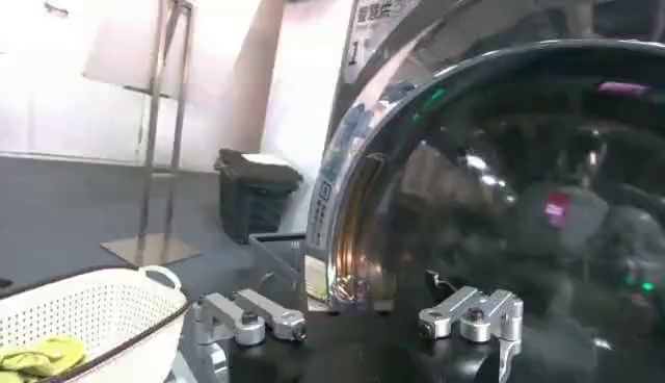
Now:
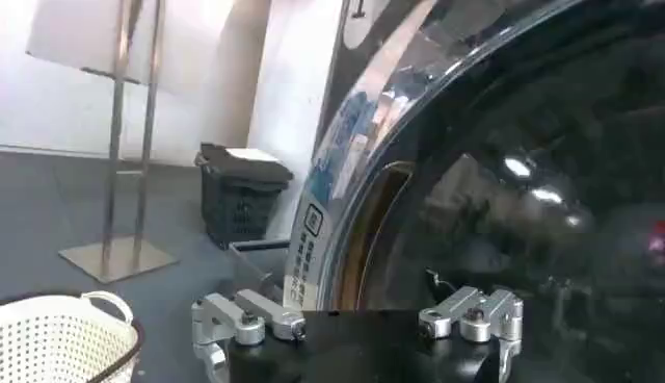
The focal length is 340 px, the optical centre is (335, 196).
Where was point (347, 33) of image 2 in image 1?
[346, 75]
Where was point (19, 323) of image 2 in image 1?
[88, 290]
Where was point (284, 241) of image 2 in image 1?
[299, 234]
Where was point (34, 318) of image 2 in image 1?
[103, 287]
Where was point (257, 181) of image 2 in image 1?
[271, 183]
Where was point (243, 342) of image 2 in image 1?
on the gripper
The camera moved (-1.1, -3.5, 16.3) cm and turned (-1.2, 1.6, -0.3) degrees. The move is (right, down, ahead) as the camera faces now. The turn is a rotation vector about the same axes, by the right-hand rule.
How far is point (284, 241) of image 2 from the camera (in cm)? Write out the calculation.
Same point in image 1: (299, 234)
Lens distortion: small
Without the rotation = (299, 234) rotated by (1.2, -1.6, 0.3) degrees = (289, 227)
Parallax in y = 227 - 241 = -14 px
Pixels from centre = 227 - 196 = 31 px
Depth = (focal length × move down - pixels from centre × move ahead) / parallax = (340 × (-3.5) - 31 × 16.3) / (-14) = (-1190 - 505.3) / (-14) = -1695.3 / (-14) = 121.1 cm
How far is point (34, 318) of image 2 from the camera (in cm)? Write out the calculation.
Same point in image 1: (103, 287)
Lens distortion: small
Without the rotation = (103, 287) rotated by (1.2, -1.6, 0.3) degrees = (90, 280)
Parallax in x = 90 - 34 = 56 px
Pixels from centre = 90 - 335 = -245 px
Depth = (focal length × move right - pixels from centre × move ahead) / parallax = (340 × (-1.1) - (-245) × 16.3) / 56 = (-374 - (-3993.5)) / 56 = 3619.5 / 56 = 64.6 cm
